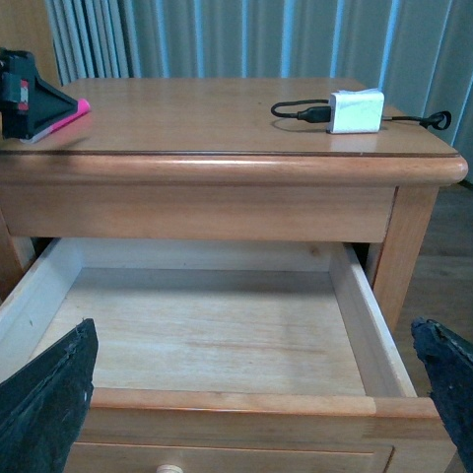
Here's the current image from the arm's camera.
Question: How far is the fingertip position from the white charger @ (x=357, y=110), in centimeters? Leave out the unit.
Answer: 33.4

